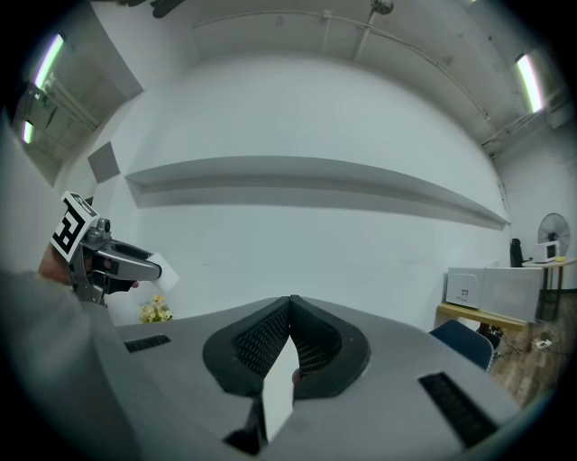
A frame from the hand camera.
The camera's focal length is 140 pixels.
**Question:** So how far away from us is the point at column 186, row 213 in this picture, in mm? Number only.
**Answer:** 583

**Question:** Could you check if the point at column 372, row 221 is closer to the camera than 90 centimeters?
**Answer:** yes

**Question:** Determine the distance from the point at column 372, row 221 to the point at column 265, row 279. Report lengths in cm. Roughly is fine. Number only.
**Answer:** 59

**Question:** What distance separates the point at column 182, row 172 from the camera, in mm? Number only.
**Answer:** 540

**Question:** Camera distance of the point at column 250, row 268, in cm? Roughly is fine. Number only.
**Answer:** 57

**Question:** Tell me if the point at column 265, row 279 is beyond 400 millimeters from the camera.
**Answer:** yes

